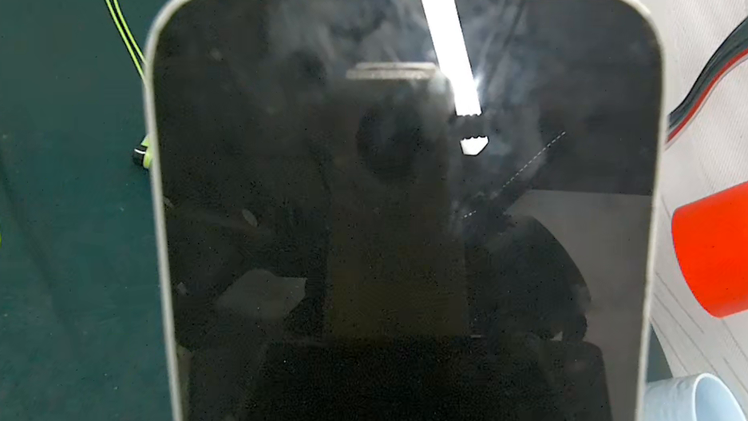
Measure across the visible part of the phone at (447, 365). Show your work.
True span ≈ 8.4 cm
Edge pixels: (173, 367), (643, 364)
Span in pixels = √((643 - 173)² + (367 - 364)²) = 470 px
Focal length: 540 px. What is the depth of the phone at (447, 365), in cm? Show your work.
Depth = focal length × true span / span in pixels = 540 × 8.4 / 470 = 9.7 cm
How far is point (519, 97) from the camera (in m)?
0.089
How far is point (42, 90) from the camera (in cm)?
29.5
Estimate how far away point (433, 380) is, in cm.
9.6
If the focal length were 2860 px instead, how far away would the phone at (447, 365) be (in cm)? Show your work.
Depth = focal length × true span / span in pixels = 2860 × 8.4 / 470 = 51.1 cm
